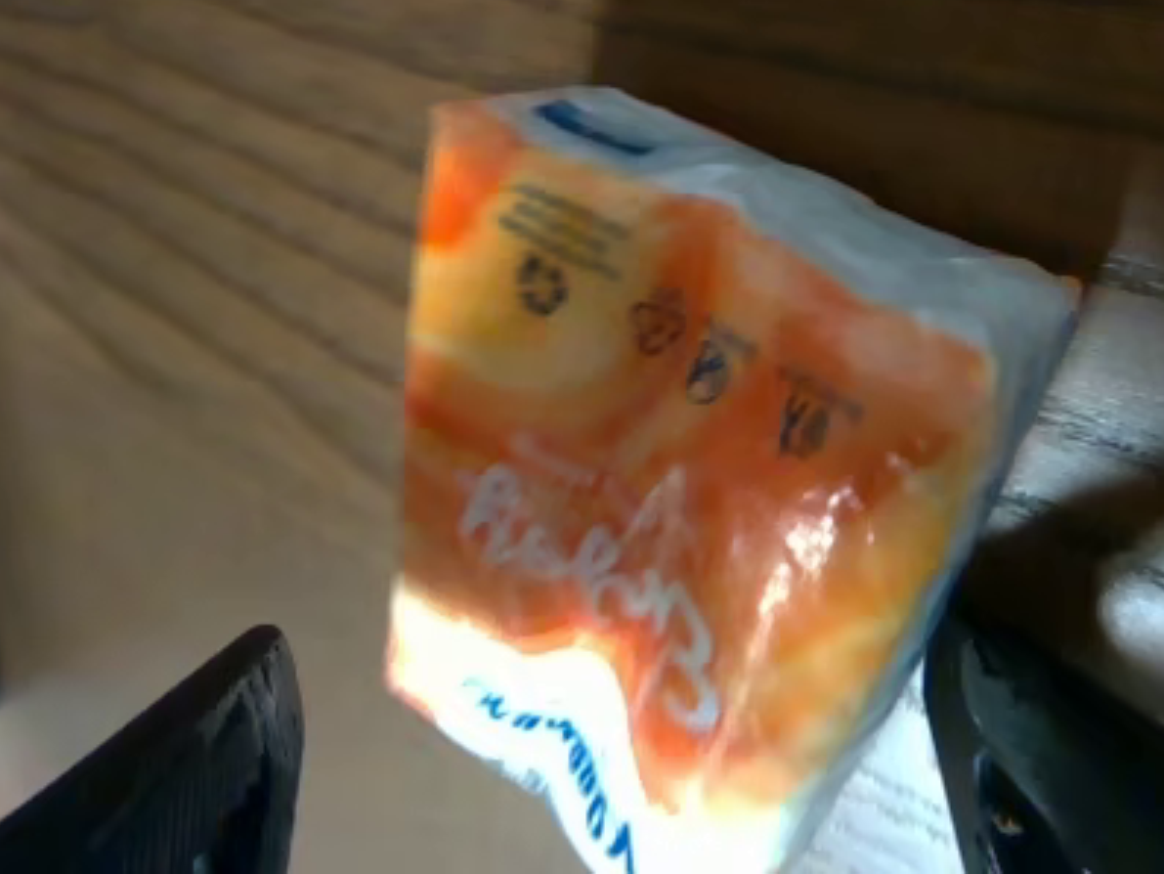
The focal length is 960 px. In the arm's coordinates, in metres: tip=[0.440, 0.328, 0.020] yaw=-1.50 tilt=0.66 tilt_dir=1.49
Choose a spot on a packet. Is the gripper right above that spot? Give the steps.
Packet: pixel (725, 376)
Spot straight below the gripper: (581, 691)
Error right in the picture ~ 0.017 m
Error up in the picture ~ 0.039 m
Picture right, in the arm's axes = (cos(yaw), sin(yaw)) = (cos(-1.50), sin(-1.50)) = (0.071, -0.997)
Picture up, in the arm's axes = (-sin(yaw), cos(yaw)) = (0.997, 0.071)
Move = error right * picture right + error up * picture up = 0.017 * (0.071, -0.997) + 0.039 * (0.997, 0.071) = (0.040, -0.014) m
Target = tip + move = (0.440, 0.328) + (0.040, -0.014) = (0.480, 0.314) m
Distance to move = sqrt(0.040**2 + (-0.014)**2) = 0.042 m
Lined up (within 0.02 m)? 0.042 >= 0.02, so no
